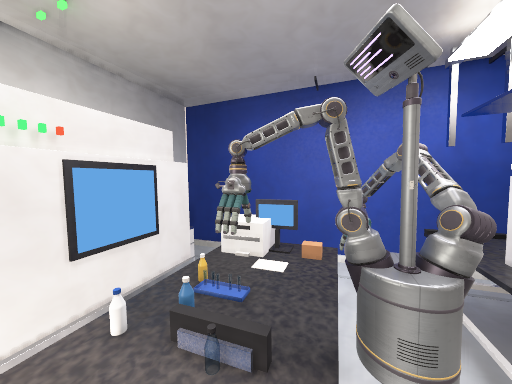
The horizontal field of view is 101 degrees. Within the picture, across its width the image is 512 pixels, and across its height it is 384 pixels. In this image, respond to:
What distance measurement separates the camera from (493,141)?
3073 mm

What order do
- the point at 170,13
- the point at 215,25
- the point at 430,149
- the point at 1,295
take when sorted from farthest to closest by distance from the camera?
the point at 430,149, the point at 215,25, the point at 170,13, the point at 1,295

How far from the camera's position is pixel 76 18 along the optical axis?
2.200 metres

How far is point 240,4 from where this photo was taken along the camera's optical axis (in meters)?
2.052

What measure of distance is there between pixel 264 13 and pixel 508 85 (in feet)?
9.734

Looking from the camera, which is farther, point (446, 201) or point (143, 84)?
point (143, 84)

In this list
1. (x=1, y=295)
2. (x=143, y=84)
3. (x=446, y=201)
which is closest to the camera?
(x=446, y=201)

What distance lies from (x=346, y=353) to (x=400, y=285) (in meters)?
1.622

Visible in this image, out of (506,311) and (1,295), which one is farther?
(506,311)

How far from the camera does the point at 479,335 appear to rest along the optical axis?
163.6 centimetres

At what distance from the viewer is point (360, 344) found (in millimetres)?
881

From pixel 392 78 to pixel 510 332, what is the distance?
300.5cm

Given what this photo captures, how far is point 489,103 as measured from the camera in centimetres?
203.5

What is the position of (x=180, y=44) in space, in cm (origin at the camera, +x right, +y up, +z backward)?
(-94.7, 185.0, -264.6)

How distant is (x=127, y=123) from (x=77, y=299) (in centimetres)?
161.2

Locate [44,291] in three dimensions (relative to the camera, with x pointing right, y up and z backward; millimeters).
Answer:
(-1467, -690, -1463)

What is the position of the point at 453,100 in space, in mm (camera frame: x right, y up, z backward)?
(2577, 1194, -2753)

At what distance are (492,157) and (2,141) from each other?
5368mm

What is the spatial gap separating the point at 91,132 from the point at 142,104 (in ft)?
7.779

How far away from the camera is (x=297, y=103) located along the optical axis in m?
4.032

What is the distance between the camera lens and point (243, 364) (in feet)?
2.747

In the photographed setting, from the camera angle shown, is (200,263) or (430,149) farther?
(430,149)

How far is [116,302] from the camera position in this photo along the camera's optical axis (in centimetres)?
103.0
